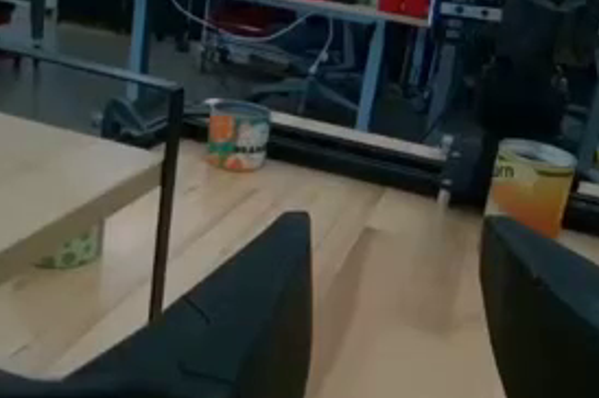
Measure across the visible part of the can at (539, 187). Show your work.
Real span: about 6.3 cm
Opposite edges: (493, 176), (567, 195)
Apparent span = sqrt((567 - 493)^2 + (195 - 176)^2) = 76 px
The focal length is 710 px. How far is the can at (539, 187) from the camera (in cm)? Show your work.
Distance from the camera = focal length * real span / apparent span = 710 * 6.3 / 76 = 58.9 cm
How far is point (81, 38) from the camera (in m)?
4.41
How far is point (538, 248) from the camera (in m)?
0.09
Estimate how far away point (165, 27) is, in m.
4.22
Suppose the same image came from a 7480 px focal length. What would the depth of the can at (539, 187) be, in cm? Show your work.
Distance from the camera = focal length * real span / apparent span = 7480 * 6.3 / 76 = 620.1 cm
